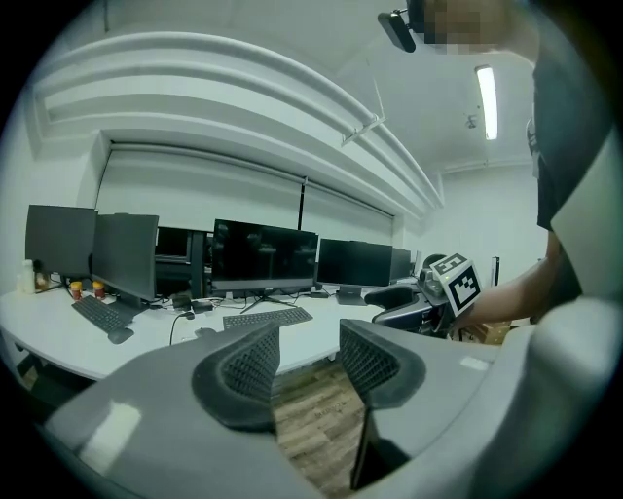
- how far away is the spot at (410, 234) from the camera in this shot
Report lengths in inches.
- 93.7 inches.
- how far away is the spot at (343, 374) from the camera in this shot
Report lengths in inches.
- 43.4 inches.
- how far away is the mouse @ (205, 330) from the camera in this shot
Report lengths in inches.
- 17.1 inches.
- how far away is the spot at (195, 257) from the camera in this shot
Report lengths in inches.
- 36.7 inches.
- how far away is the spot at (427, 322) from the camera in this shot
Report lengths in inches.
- 7.3 inches.
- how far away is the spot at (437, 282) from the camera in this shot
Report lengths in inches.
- 7.9 inches.
